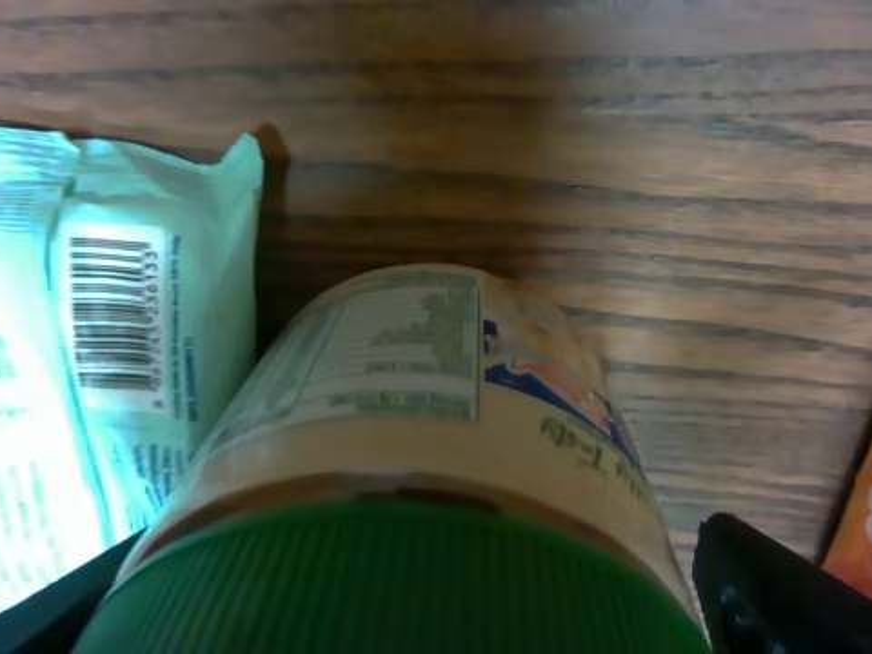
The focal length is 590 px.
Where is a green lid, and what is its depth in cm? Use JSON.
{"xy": [382, 573], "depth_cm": 4.6}
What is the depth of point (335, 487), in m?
0.052
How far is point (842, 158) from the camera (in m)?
0.095
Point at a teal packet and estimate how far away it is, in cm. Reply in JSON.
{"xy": [71, 244], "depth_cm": 8.7}
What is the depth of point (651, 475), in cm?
12.3
